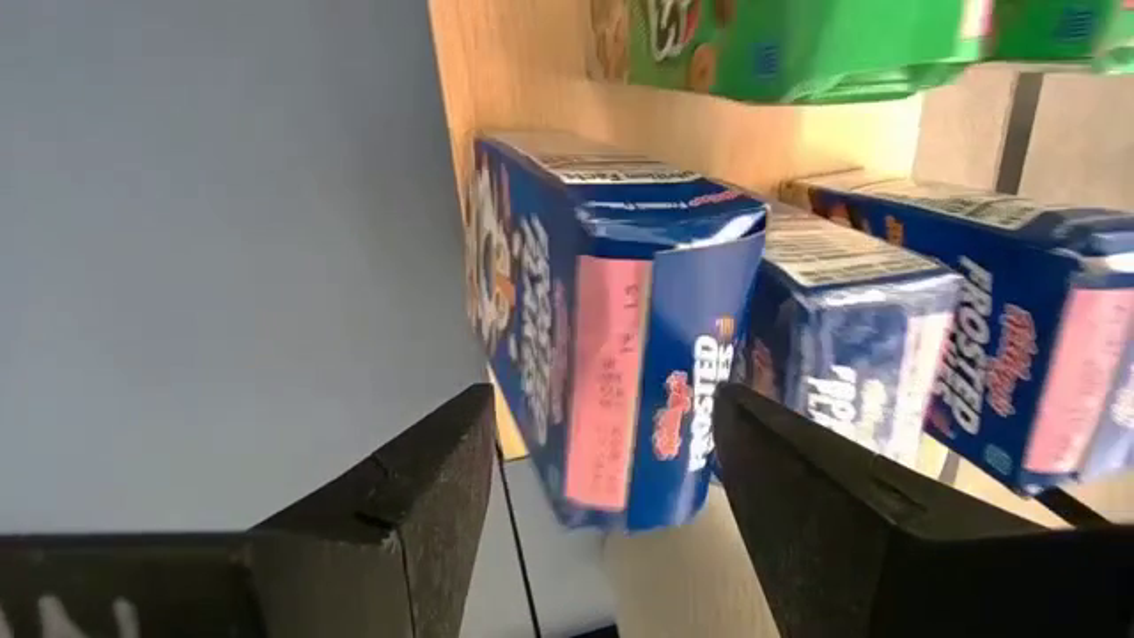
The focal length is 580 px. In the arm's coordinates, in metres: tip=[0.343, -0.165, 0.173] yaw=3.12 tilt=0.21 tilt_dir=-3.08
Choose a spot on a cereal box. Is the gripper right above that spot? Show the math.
Cereal box: pixel (1030, 413)
Where the gripper would land: (612, 404)
Offset right in the image ≈ 0.122 m
Offset up in the image ≈ -0.021 m
Image right, in the arm's axes = (cos(yaw), sin(yaw)) = (cos(3.12), sin(3.12)) = (-1.000, 0.022)
Image up, in the arm's axes = (-sin(yaw), cos(yaw)) = (-0.022, -1.000)
Move = offset right · image right + offset up · image up = 0.122 · (-1.000, 0.022) + (-0.021) · (-0.022, -1.000) = (-0.122, 0.024) m
Target = tip + move = (0.343, -0.165) + (-0.122, 0.024) = (0.221, -0.141) m
Length of the move = √((-0.122)² + 0.024²) = 0.124 m
Lined up (within 0.02 m)? 0.124 ≥ 0.02, so no
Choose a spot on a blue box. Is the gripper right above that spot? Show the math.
Blue box: pixel (853, 303)
Where the gripper would land: (612, 404)
Offset right in the image ≈ 0.056 m
Offset up in the image ≈ 0.016 m
Image right, in the arm's axes = (cos(yaw), sin(yaw)) = (cos(3.12), sin(3.12)) = (-1.000, 0.022)
Image up, in the arm's axes = (-sin(yaw), cos(yaw)) = (-0.022, -1.000)
Move = offset right · image right + offset up · image up = 0.056 · (-1.000, 0.022) + 0.016 · (-0.022, -1.000) = (-0.056, -0.015) m
Target = tip + move = (0.343, -0.165) + (-0.056, -0.015) = (0.287, -0.180) m
Length of the move = √((-0.056)² + (-0.015)²) = 0.058 m
Lined up (within 0.02 m)? 0.058 ≥ 0.02, so no
